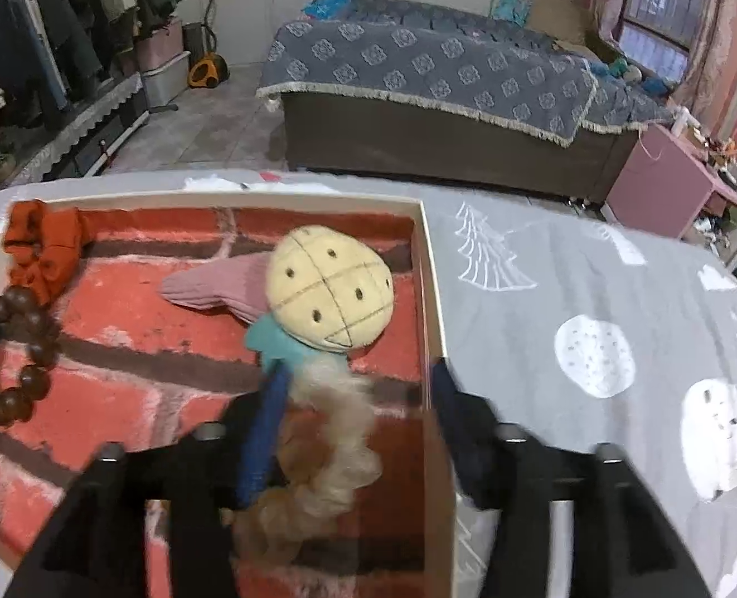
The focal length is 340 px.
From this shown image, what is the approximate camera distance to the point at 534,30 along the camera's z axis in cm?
216.1

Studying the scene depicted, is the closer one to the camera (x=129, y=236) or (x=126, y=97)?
(x=129, y=236)

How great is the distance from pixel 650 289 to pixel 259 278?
286 millimetres

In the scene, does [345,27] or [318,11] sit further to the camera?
[318,11]

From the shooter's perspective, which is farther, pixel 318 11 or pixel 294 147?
pixel 318 11

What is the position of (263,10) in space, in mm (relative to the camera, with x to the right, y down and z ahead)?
(-918, -2572, 2157)

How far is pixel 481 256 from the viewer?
0.22 metres

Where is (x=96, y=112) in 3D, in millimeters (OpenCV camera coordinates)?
(-1557, -1052, 1289)

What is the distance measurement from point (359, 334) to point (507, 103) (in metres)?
1.38

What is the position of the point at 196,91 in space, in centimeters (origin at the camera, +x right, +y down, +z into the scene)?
(-141.8, -170.9, 221.2)

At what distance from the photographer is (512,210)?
9.90 inches

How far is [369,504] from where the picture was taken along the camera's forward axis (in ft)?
0.42

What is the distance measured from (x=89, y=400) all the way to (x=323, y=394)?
134 millimetres

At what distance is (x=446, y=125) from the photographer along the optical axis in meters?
1.23

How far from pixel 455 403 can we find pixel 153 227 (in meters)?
0.22

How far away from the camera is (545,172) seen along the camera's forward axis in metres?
1.40

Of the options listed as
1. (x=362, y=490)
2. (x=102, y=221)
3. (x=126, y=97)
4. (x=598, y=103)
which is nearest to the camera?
(x=362, y=490)

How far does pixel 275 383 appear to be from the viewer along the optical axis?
103mm

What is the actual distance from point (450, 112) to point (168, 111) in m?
2.11

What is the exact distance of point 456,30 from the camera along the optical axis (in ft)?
6.08

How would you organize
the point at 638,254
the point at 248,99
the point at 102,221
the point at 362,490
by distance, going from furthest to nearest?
the point at 248,99
the point at 638,254
the point at 102,221
the point at 362,490

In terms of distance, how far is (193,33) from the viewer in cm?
195.8

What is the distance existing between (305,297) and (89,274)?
0.568 ft
